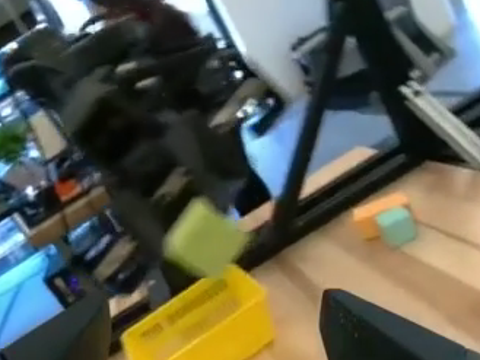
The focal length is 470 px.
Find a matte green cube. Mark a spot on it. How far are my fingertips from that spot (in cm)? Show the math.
Where the fingertips would meet: pixel (213, 313), depth ≈ 11.0 cm
Matte green cube: pixel (204, 239), depth ≈ 24.8 cm
Ahead = object depth - fingertip depth = 24.8 - 11.0 = 13.8 cm
Right of the fingertips ≈ 0.8 cm
Down from the fingertips ≈ -1.4 cm
Total distance = √(ahead² + right² + down²) = √(13.8² + 0.8² + (-1.4)²) = 13.9 cm
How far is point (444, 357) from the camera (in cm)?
7.1
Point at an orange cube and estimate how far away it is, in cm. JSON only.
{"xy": [393, 201], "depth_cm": 52.8}
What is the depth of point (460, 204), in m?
0.506
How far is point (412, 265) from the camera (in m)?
0.465
